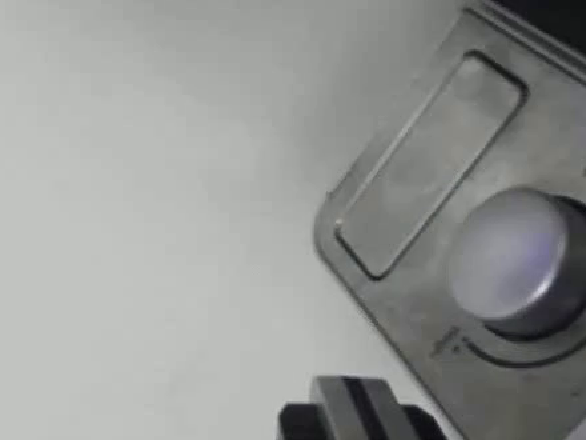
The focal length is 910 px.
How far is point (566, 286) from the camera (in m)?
0.188
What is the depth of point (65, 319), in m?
0.279
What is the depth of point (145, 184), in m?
0.258
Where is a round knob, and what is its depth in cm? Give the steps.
Location: (513, 262)
Edge pixels: (483, 323), (569, 201)
Size in the image = √((569 - 483)² + (323 - 201)²) = 149 px
Actual size ≈ 3.1 cm
Depth = focal length × actual size / size in the image = 910 × 3.1 / 149 = 18.9 cm
